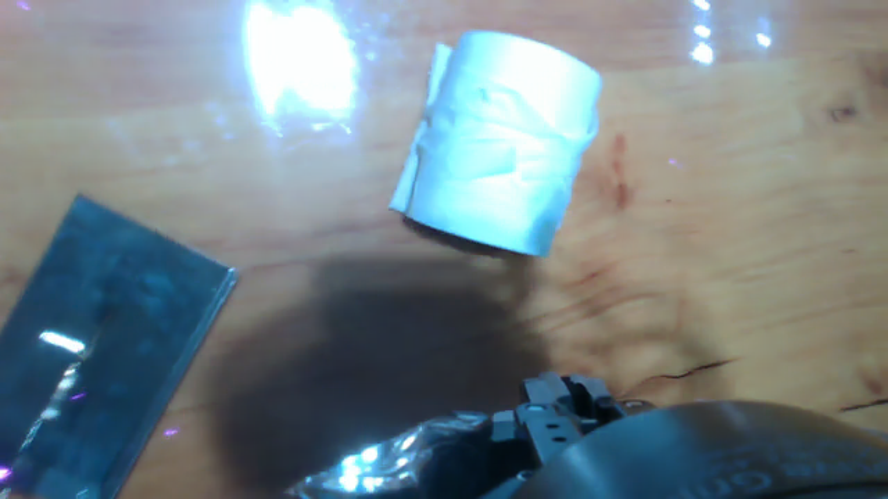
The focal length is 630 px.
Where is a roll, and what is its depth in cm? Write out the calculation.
Location: (507, 130)
Edge pixels: (472, 238), (531, 40)
Apparent span = sqrt((531 - 472)^2 + (238 - 40)^2) = 207 px
Physical span ≈ 10.5 cm
Distance = focal length * physical span / apparent span = 630 * 10.5 / 207 = 32.0 cm
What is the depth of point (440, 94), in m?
0.35
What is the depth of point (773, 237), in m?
0.47
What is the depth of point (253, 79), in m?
0.38
